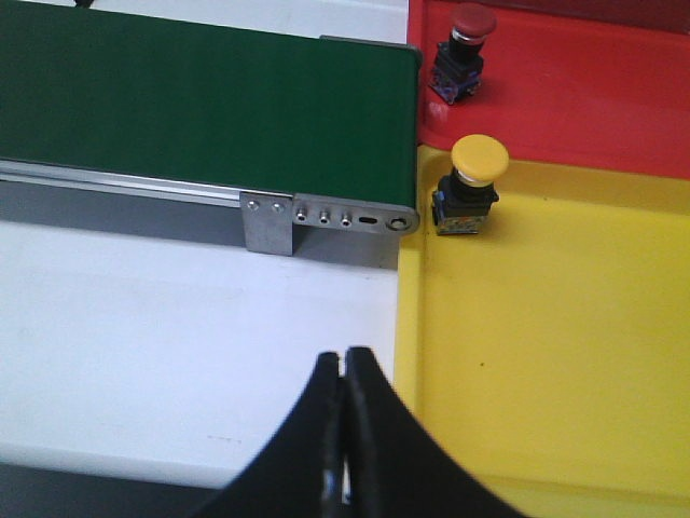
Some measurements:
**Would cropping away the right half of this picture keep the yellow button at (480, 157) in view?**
no

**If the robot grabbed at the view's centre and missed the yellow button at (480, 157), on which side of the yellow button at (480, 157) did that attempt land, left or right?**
left

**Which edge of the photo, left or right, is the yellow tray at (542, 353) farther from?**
left

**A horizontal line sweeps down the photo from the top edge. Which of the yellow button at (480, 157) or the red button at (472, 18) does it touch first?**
the red button

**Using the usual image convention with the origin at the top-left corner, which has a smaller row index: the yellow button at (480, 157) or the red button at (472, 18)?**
the red button

